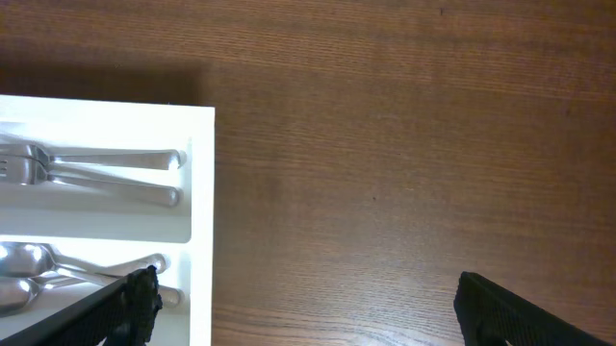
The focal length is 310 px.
(1) From the jaws, how far left or right is the fork at (22, 171)? I need it in centimetres. Return JSON. Positive means right.
Solution: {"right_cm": -27.2}
(2) How far is the spoon at (20, 289) from my fingertips? I need it in centimetres. Return JSON.
Solution: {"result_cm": 35.6}
(3) From the fingertips, how far forward (along the gripper axis) is the fork at (22, 171)? I need it in centimetres. Return JSON.
Solution: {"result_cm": 19.6}
